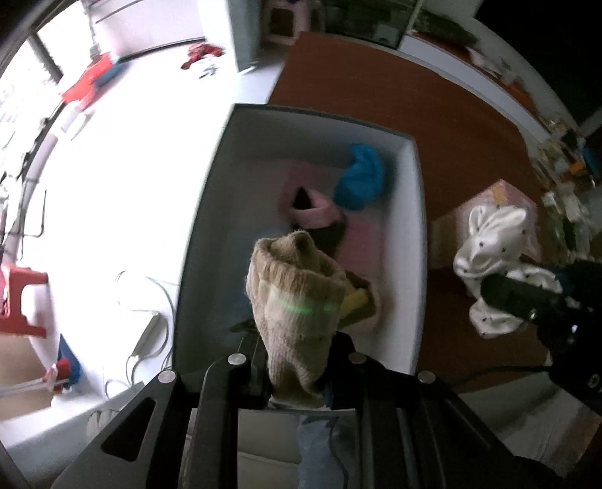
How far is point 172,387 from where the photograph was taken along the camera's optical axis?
0.06 meters

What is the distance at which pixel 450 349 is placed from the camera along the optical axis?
9.83 inches

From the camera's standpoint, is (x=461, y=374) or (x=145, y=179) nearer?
(x=461, y=374)

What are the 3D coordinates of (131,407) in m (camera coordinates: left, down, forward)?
(0.054, 0.050, 0.049)

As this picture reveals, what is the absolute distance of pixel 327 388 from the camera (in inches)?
2.88

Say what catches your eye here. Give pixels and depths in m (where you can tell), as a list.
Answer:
- white open box (210, 210): 0.207 m
- blue cloth (358, 181): 0.247 m
- scrunchie (490, 244)
- beige knitted sock (296, 296): 0.064 m
- table (433, 93): 0.365 m
- pink sock (312, 210): 0.230 m

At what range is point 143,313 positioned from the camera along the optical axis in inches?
30.59

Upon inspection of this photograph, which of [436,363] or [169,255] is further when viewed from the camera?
[169,255]

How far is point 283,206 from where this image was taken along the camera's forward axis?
0.896ft

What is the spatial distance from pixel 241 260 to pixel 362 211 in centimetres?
15.8

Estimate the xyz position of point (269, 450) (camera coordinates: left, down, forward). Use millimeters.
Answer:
(79, 551, 486)

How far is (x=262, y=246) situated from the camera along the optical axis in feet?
0.25

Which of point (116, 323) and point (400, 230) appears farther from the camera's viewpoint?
point (116, 323)

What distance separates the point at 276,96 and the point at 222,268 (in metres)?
0.29

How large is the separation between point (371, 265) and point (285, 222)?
113mm

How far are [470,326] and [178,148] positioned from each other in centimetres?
120.5

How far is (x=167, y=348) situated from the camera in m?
0.76

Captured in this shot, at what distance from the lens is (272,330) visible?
0.230ft
